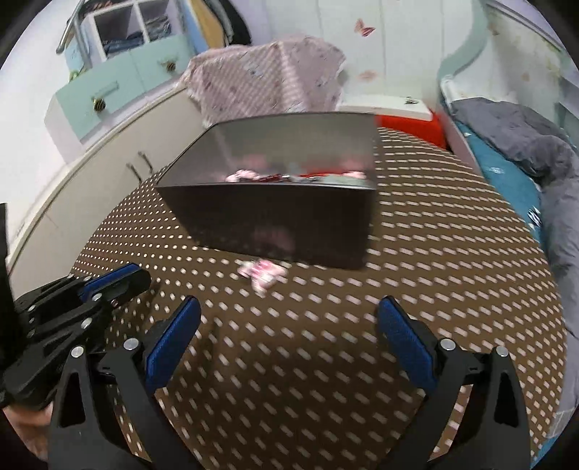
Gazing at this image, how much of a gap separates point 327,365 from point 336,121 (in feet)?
0.547

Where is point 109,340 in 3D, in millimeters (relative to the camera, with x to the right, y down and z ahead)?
(-158, 92, 133)

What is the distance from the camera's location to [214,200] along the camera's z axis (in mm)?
124

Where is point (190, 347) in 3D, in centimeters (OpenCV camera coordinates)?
(-6.5, 7.4, 12.5)

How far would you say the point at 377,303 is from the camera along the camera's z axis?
0.123 metres

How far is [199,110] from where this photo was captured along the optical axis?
88.0cm

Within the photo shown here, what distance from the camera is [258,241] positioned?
145 millimetres

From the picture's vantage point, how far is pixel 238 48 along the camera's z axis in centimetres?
86.6

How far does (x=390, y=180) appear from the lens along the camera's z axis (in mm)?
187

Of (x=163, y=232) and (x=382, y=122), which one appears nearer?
(x=163, y=232)

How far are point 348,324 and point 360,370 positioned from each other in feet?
0.093

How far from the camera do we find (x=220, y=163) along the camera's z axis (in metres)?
0.196

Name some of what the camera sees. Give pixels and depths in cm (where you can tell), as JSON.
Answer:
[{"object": "grey duvet", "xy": [525, 145]}, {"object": "box", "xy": [275, 217], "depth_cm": 12.1}]

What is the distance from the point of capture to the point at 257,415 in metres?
0.093

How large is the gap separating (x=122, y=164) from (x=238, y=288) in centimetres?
77.3

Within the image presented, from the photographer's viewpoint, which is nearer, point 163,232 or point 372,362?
point 372,362

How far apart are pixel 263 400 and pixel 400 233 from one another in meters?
0.143

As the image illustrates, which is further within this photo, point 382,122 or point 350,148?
point 382,122
